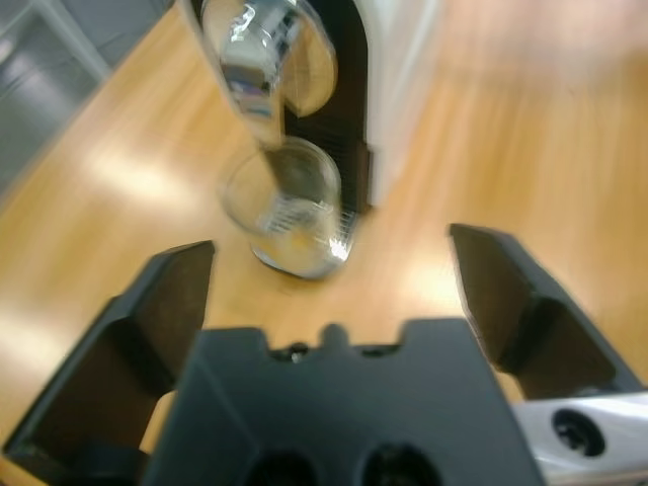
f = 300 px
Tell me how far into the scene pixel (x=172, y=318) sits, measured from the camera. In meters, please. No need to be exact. 0.09 m
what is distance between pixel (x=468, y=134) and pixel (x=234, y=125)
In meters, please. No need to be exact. 0.26 m
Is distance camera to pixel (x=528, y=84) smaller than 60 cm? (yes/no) Yes
